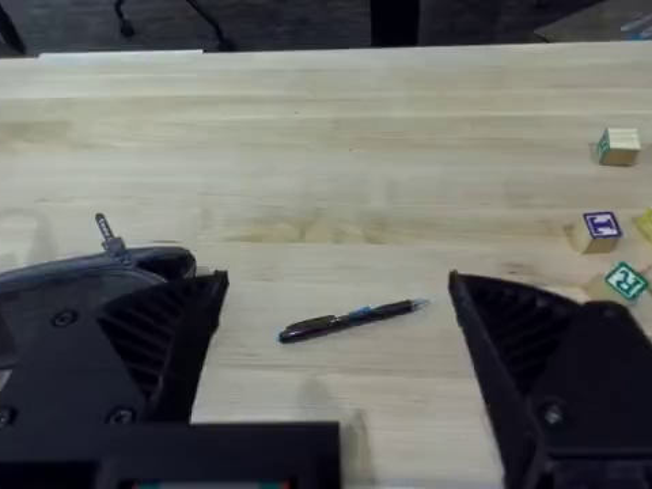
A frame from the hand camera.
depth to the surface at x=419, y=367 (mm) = 447
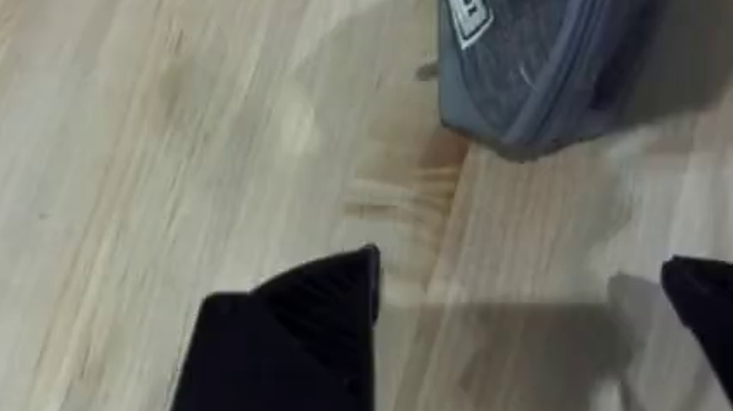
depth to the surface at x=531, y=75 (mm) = 224
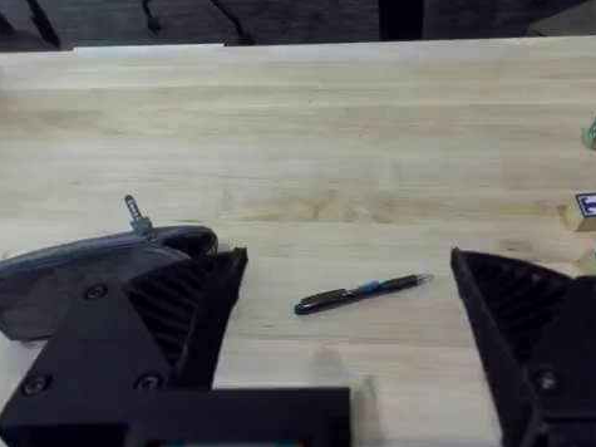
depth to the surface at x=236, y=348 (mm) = 466
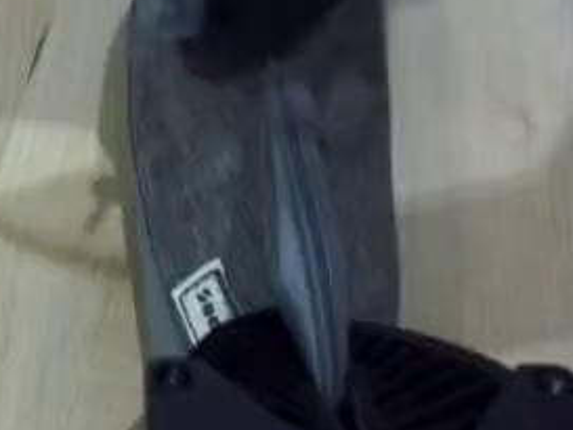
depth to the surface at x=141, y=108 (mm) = 224
